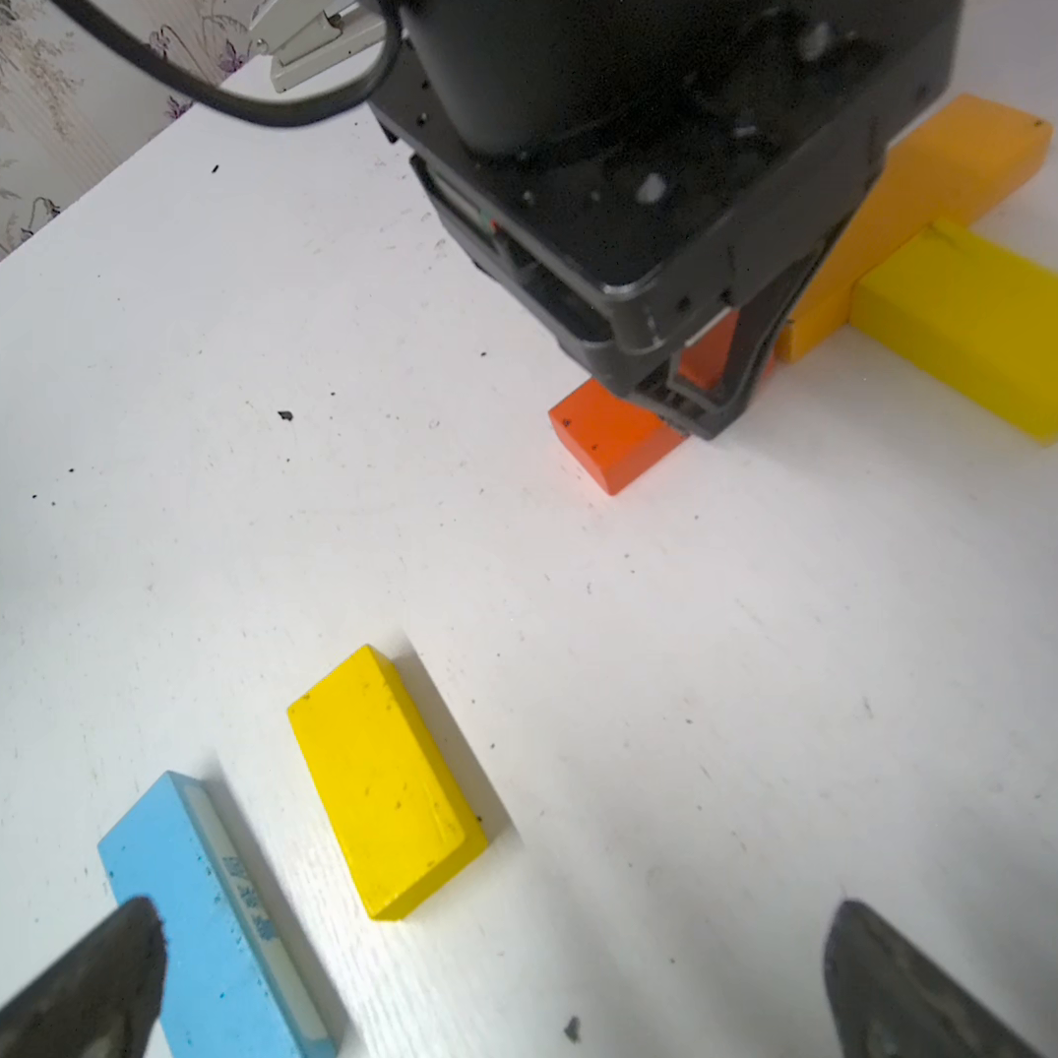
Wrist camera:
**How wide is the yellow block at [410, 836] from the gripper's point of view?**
1.3 in

